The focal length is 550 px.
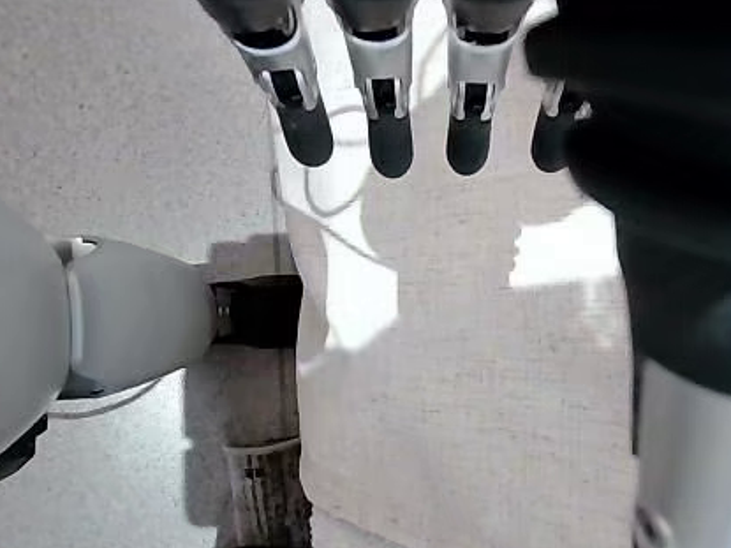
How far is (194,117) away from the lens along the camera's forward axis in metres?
0.604

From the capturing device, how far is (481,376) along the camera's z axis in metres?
0.264

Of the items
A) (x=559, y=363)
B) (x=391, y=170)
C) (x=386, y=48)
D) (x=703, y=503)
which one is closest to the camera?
(x=703, y=503)

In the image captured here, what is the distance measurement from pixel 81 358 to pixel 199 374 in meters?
0.349

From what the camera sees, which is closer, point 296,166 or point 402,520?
point 402,520

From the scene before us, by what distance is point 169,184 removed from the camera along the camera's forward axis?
597 mm

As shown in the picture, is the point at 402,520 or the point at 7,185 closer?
the point at 402,520

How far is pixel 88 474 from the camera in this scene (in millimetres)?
585

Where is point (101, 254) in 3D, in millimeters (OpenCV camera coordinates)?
(-133, -9, 288)

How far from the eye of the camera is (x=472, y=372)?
10.50 inches

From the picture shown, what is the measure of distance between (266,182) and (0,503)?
0.434 meters

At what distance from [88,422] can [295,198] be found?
392mm

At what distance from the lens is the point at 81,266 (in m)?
0.266

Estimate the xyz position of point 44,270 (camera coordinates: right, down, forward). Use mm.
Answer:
(-127, -1, 228)

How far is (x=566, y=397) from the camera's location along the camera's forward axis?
238mm

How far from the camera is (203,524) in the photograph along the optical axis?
1.879 ft

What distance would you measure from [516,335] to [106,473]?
0.506m

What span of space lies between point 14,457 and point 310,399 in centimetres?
15.9

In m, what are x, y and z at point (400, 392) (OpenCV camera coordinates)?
(0.019, 0.063, 0.287)

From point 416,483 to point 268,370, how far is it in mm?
348

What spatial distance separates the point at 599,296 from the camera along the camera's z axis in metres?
0.237

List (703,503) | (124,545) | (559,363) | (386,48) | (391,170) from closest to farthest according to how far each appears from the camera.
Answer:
(703,503), (386,48), (391,170), (559,363), (124,545)

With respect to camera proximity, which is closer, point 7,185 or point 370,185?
point 370,185
